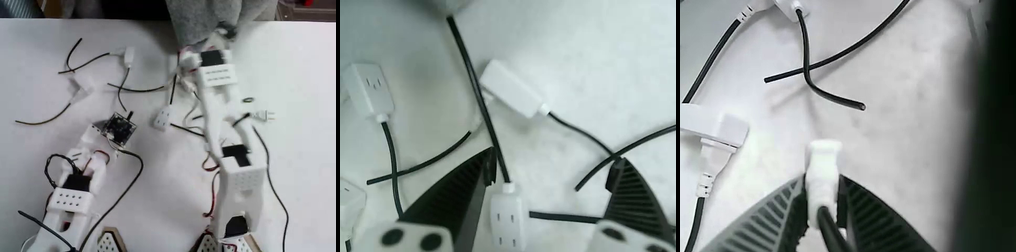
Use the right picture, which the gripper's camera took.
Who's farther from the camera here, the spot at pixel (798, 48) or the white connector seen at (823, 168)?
The spot at pixel (798, 48).

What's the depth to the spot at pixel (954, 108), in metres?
0.188 metres.

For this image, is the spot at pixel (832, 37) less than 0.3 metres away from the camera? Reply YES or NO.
YES.

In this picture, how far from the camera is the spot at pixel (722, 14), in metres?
0.288 metres.

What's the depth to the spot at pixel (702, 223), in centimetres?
22.0 centimetres.

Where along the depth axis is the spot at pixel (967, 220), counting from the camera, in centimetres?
16.8 centimetres.

